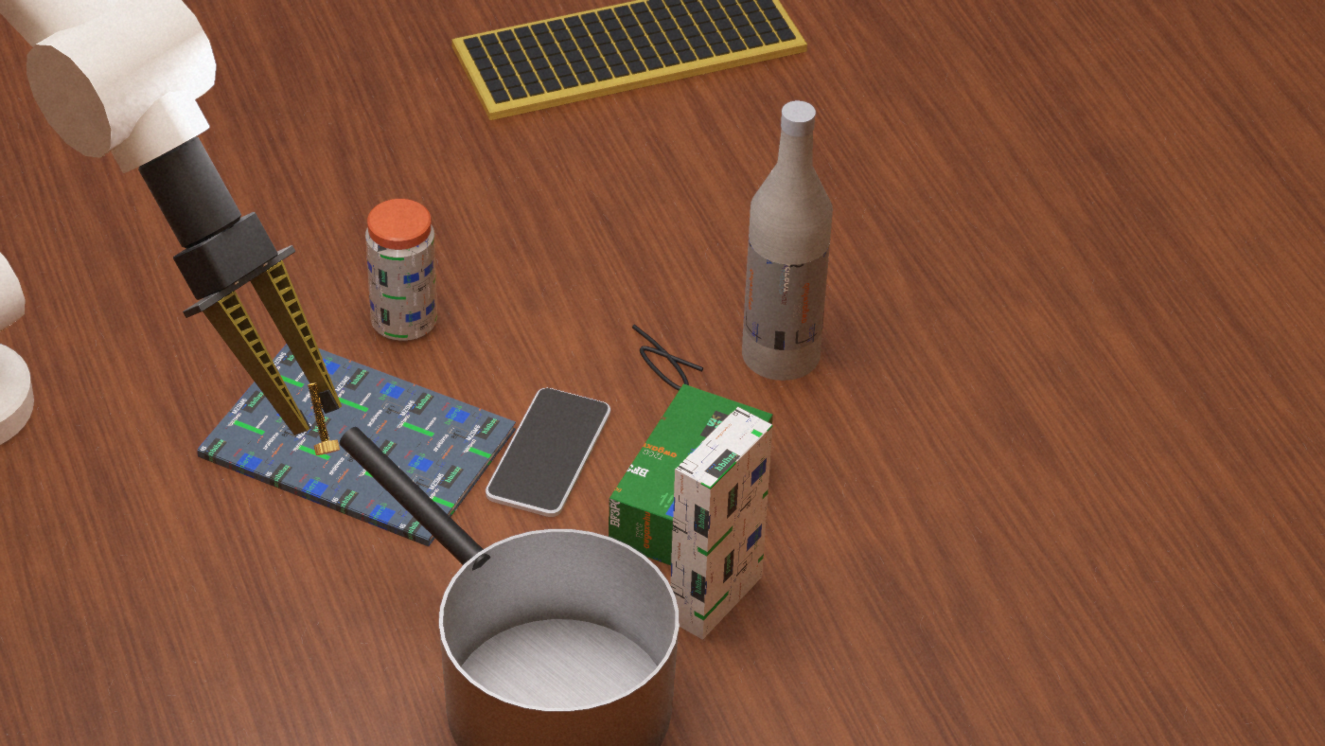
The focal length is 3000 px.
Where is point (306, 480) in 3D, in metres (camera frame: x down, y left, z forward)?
(0.098, 0.326, 2.748)

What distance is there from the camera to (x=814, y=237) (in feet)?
9.020

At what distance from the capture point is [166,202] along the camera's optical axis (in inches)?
90.37

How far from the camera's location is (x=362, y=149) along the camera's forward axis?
3098 mm

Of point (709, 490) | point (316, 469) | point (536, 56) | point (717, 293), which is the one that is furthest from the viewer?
point (536, 56)

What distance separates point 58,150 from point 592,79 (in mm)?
559

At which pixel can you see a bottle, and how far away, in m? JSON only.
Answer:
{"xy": [787, 257], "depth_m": 2.760}

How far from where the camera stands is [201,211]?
2.292m

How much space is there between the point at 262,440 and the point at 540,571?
0.340 metres

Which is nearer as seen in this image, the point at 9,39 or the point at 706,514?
the point at 706,514

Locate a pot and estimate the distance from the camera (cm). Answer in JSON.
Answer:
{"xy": [545, 630], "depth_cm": 263.4}

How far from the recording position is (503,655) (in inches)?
102.88

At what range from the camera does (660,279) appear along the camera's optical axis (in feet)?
9.735

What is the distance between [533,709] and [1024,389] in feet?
2.231

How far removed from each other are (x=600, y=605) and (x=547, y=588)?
49 mm

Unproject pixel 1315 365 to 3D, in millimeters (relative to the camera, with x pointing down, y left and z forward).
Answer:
(-7, -631, 2903)

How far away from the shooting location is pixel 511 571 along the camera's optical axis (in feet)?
8.489

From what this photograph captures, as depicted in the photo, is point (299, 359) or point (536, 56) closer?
point (299, 359)

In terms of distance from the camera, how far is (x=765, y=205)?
2.743 meters
